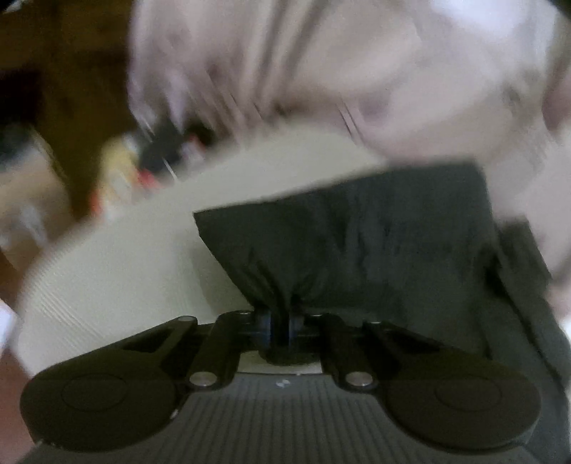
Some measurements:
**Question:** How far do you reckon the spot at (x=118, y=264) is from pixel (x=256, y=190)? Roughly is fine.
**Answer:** 6 inches

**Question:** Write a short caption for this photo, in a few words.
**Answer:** Dark material over a pale surface

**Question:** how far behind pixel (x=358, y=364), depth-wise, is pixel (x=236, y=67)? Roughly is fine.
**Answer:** 17 inches

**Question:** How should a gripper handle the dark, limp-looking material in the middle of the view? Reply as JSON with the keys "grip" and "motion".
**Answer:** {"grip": "pinch a fold gently but firmly", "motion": "lift slowly so it doesn't slip or snag"}

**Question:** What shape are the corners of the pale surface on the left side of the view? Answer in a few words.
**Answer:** Broadly rounded

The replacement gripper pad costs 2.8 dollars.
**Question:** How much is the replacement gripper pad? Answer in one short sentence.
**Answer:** The replacement gripper pad costs 2.8 dollars.

